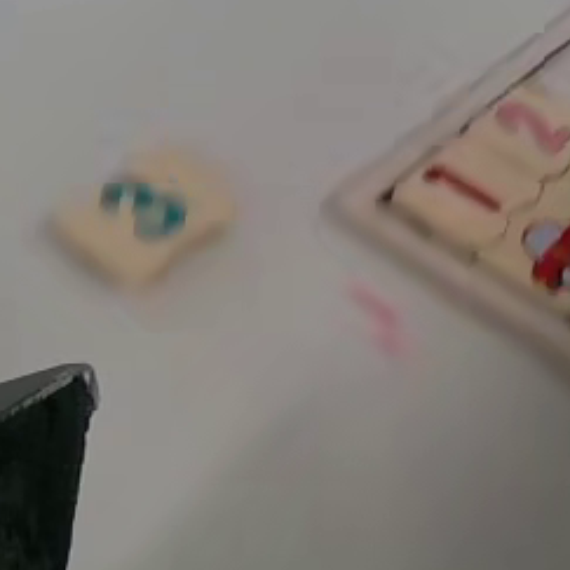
Q: If this photo were rotated 180 degrees, would the tile at column 463, row 191 end up right of centre?
A: no
Q: Splitting the image down the middle and listing items per half, on which half's list, left or right, does the tile at column 463, row 191 appear?
A: right
